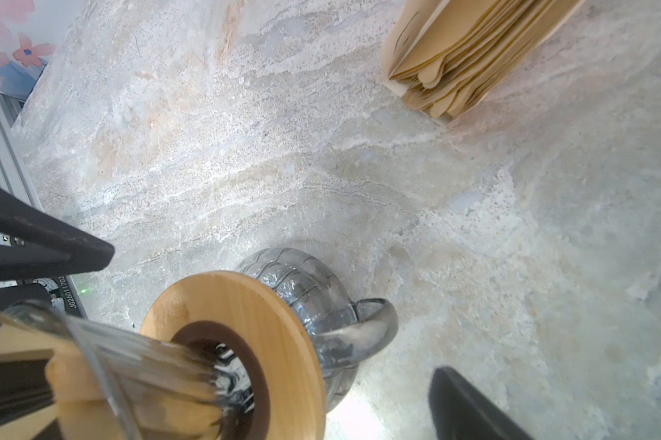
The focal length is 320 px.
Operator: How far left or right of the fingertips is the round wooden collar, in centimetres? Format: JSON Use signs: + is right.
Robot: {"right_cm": -2.8}
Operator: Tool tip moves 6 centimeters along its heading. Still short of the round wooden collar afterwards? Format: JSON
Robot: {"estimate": false}
